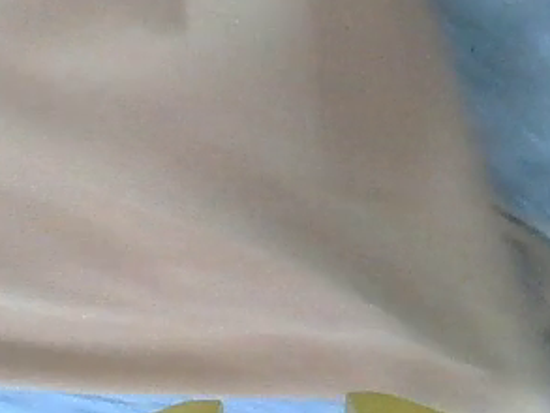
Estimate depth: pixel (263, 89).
Approx. 116 mm
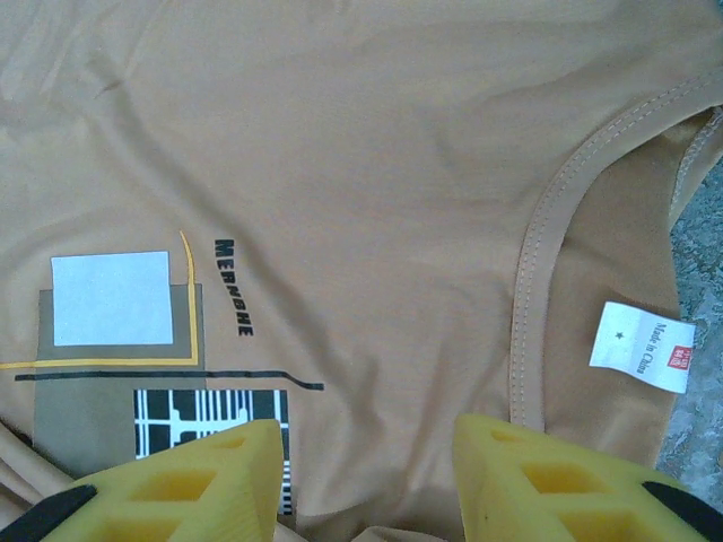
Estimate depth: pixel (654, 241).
Approx. 167 mm
